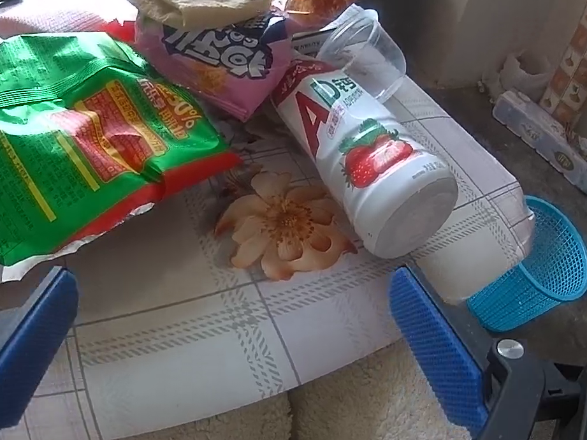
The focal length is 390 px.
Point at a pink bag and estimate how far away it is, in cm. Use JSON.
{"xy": [226, 62], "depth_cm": 26.0}
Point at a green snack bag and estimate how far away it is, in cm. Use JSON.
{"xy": [61, 151], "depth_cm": 18.5}
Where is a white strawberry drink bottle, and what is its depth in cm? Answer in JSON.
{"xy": [367, 151], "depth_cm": 20.9}
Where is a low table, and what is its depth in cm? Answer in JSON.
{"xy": [169, 330], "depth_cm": 18.6}
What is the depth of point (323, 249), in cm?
23.3
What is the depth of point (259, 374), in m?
0.175
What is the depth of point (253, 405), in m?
0.186
